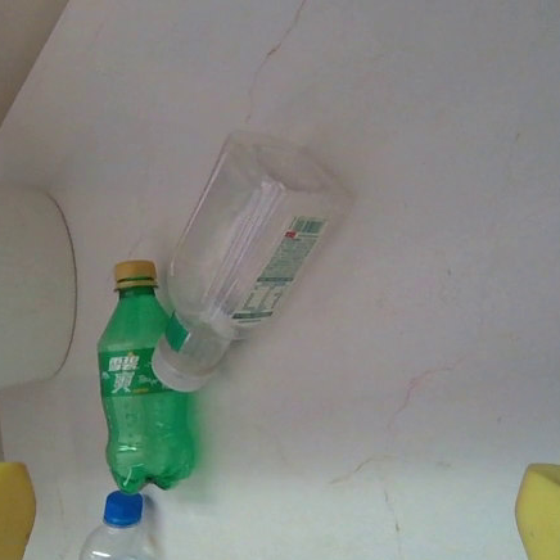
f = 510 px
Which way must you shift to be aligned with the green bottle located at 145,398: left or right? Left.
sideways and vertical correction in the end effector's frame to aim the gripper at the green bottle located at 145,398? Left by 8.6 centimetres; down by 13.5 centimetres.
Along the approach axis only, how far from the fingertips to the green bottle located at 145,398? About 20.7 centimetres.
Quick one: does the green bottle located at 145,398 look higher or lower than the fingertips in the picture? Higher.
